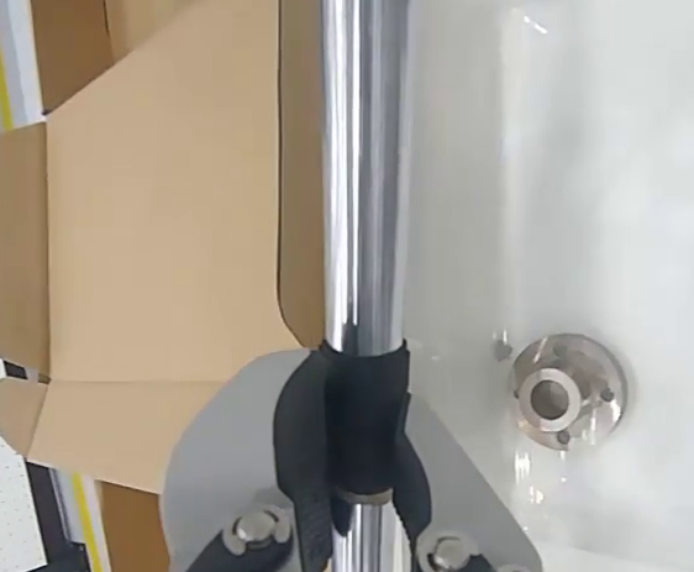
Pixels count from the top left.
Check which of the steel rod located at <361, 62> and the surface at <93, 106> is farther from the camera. the surface at <93, 106>
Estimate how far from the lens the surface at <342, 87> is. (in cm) approx. 11.0 centimetres
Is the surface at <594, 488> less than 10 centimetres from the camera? no
